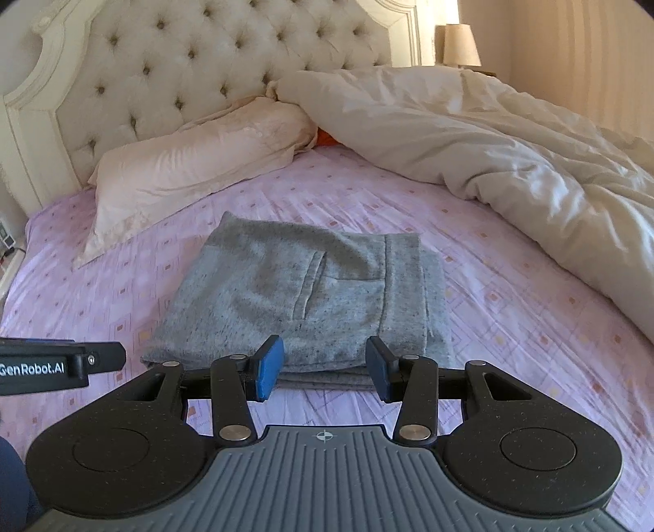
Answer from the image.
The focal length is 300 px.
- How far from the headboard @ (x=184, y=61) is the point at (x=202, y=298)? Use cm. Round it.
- Just about 87 cm.
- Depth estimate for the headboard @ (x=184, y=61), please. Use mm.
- It's roughly 727 mm from the lens.
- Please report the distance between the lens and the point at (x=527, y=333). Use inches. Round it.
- 10 in or so.
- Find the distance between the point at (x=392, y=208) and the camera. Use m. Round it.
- Somewhere near 0.47 m.
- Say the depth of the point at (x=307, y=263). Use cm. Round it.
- I'd estimate 33 cm.
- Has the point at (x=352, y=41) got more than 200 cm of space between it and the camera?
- No
